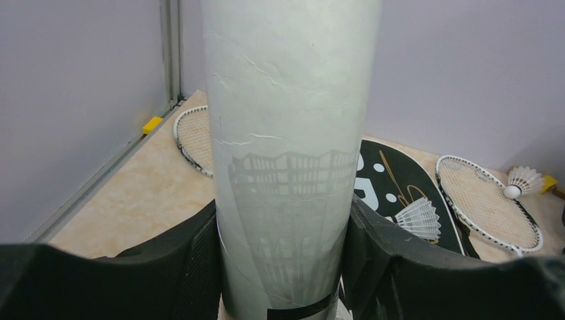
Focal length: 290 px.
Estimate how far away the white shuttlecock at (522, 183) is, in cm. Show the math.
True size ≈ 5.7 cm
Edge pixels: (518, 167), (525, 193)
Size in the image = sqrt((525 - 518)^2 + (193 - 167)^2) = 27 px
Depth = focal length * true size / size in the image = 290 * 5.7 / 27 = 61.2 cm
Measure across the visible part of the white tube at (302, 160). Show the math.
True size ≈ 4.7 cm
Edge pixels: (214, 160), (357, 160)
Size in the image = 357 - 214 = 143 px
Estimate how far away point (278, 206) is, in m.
0.088
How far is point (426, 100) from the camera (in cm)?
61.0
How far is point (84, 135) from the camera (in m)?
0.443
